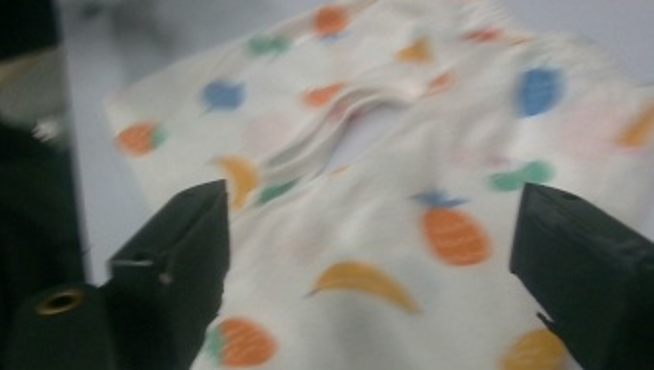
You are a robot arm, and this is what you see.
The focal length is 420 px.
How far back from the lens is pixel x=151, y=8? 0.361 m.
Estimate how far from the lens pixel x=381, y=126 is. 0.242 m.
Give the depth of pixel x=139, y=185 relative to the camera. 0.243 m.
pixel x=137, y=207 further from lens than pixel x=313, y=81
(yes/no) No.
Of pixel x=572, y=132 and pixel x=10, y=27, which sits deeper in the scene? Pixel x=10, y=27.
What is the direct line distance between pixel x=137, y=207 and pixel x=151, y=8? 0.213 m.
